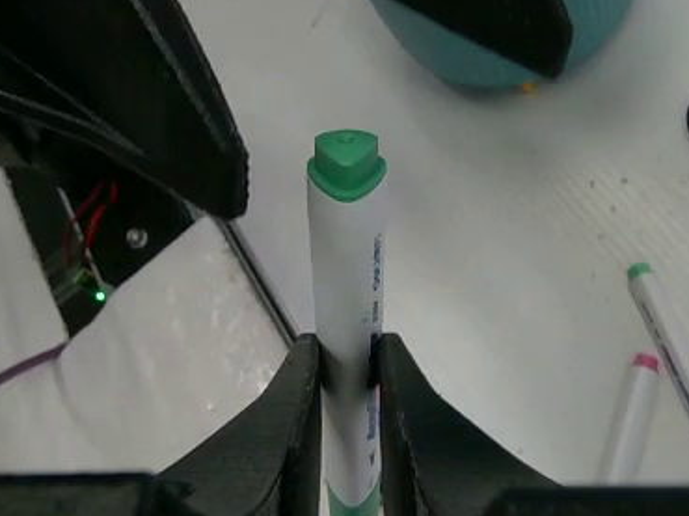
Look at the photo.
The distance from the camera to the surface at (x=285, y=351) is 41.1 centimetres.
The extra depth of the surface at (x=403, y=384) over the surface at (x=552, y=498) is 7.8 centimetres.
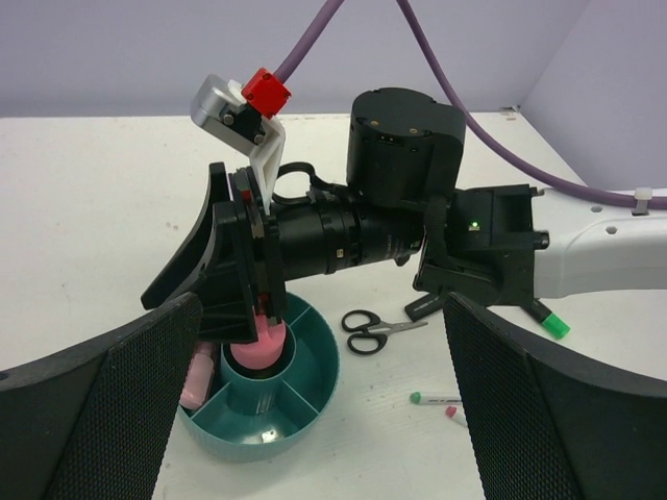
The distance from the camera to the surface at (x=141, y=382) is 10.3 centimetres.
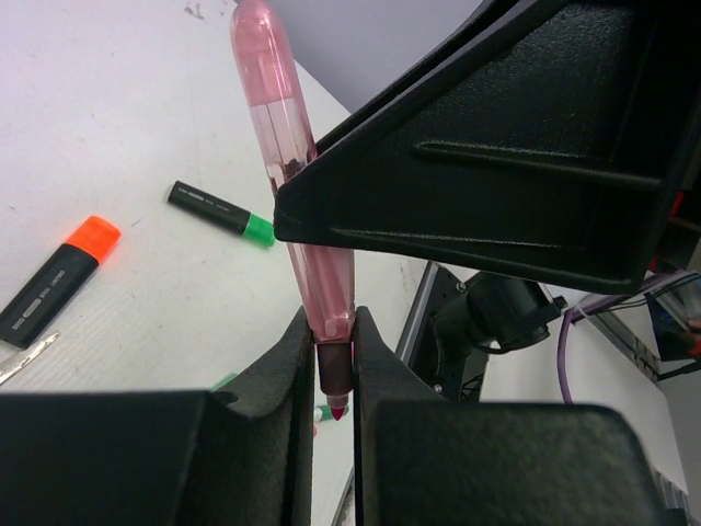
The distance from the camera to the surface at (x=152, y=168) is 39.2 centimetres.
